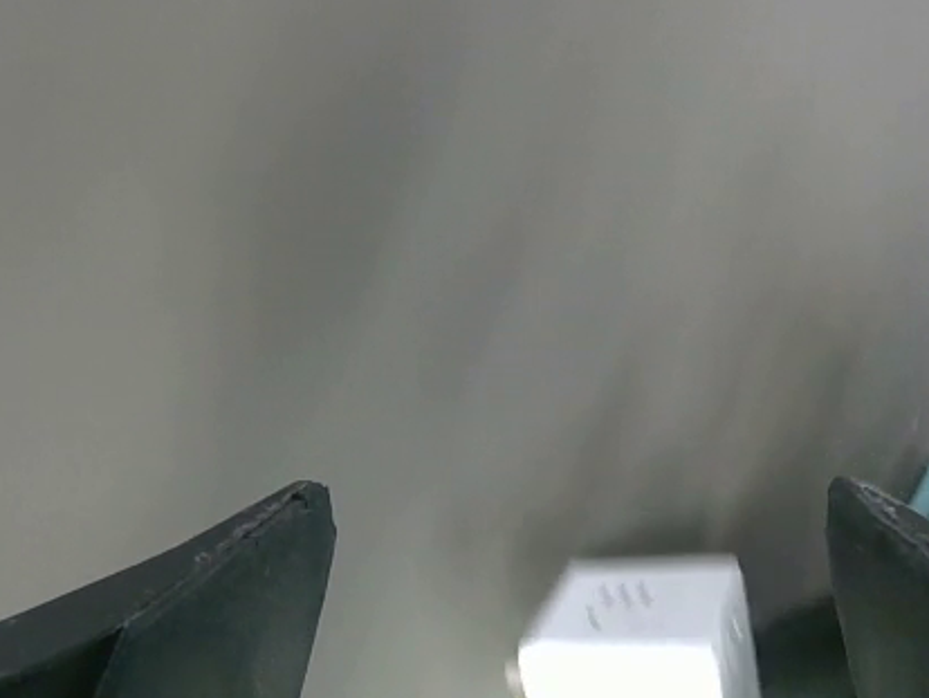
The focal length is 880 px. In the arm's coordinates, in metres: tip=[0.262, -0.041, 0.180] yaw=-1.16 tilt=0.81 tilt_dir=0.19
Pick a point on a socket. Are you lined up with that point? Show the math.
Socket: pixel (642, 683)
Spot straight below the gripper: (475, 404)
Gap right in the picture ≈ 0.038 m
Gap up in the picture ≈ -0.073 m
Picture right, in the arm's axes = (cos(yaw), sin(yaw)) = (cos(-1.16), sin(-1.16)) = (0.399, -0.917)
Picture up, in the arm's axes = (-sin(yaw), cos(yaw)) = (0.917, 0.399)
Move = gap right × picture right + gap up × picture up = 0.038 × (0.399, -0.917) + (-0.073) × (0.917, 0.399) = (-0.052, -0.064) m
New position = tip + move = (0.262, -0.041) + (-0.052, -0.064) = (0.210, -0.105) m
Distance to move = √((-0.052)² + (-0.064)²) = 0.082 m
Lined up (within 0.02 m)? 0.082 ≥ 0.02, so no
